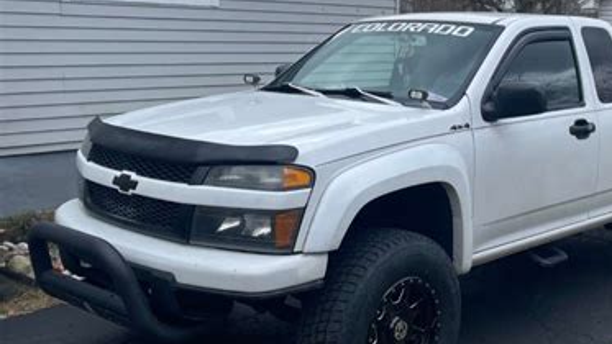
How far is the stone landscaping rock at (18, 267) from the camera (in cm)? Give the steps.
Endpoints: (4, 266), (31, 266)
Real size ≈ 20.3 cm
Size in pixels = 31 - 4 = 27 px
Focal length ≈ 850 px
Depth = focal length × real size / size in pixels = 850 × 20.3 / 27 = 639.1 cm
